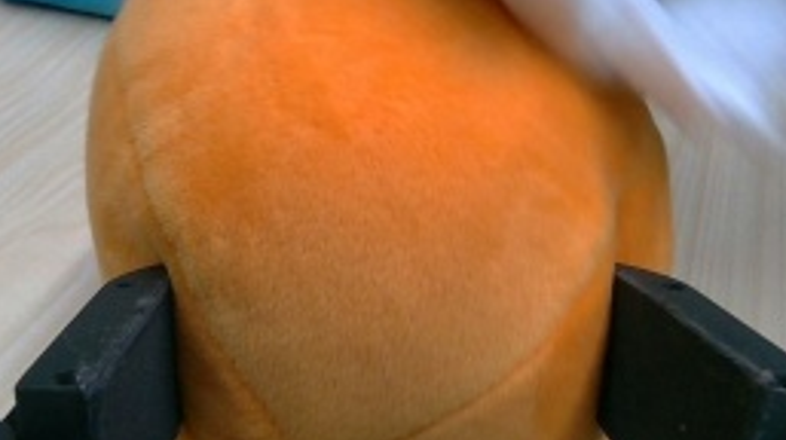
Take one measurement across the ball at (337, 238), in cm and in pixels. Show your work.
Physical size ≈ 7.8 cm
Edge pixels: (91, 102), (597, 382)
Apparent size = √((597 − 91)² + (382 − 102)²) = 578 px
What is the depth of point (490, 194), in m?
0.08
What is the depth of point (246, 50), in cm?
7.9
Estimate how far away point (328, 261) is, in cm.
7.3
